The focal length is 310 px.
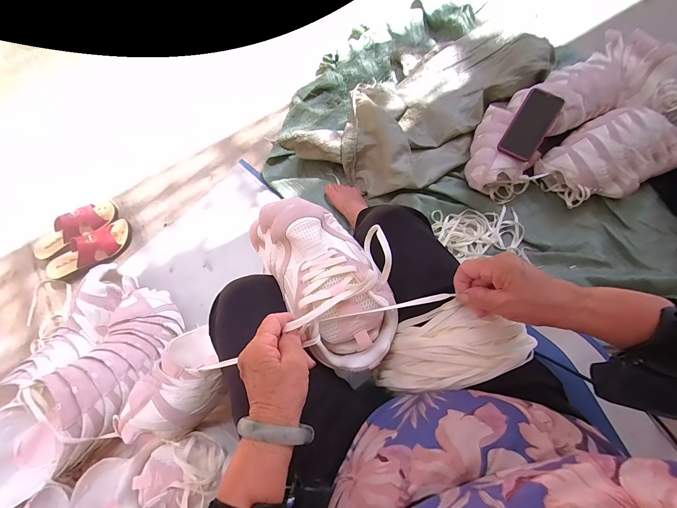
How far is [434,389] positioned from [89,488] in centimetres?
58.6

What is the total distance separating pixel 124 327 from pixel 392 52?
3.487ft

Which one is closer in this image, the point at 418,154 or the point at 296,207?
the point at 296,207

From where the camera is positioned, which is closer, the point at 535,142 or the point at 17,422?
the point at 17,422

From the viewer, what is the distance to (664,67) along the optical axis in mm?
727

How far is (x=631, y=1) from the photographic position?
1055 mm

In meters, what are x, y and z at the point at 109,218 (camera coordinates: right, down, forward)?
(-0.633, -0.097, 0.847)

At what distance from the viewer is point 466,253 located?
781 millimetres

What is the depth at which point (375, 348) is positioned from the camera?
36.8cm

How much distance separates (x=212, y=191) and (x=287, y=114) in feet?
1.090

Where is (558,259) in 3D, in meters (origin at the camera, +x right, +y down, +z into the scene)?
(0.544, 0.013, 0.756)

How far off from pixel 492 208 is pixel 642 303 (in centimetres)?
61.2

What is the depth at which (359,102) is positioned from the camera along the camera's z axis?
0.795m

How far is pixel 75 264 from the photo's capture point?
80.6 centimetres

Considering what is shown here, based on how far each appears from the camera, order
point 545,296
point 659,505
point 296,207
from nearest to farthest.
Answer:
point 659,505 < point 545,296 < point 296,207

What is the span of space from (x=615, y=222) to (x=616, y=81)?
0.355 meters

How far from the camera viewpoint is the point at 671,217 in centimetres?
79.0

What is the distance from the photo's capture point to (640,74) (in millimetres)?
770

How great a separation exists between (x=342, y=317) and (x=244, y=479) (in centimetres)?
17.3

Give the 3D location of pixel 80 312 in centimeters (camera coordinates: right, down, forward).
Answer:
(-54.9, 12.5, 65.2)

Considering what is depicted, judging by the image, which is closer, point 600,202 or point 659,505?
point 659,505

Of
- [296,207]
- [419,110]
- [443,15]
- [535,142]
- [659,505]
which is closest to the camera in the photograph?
[659,505]

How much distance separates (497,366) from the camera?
0.325 m
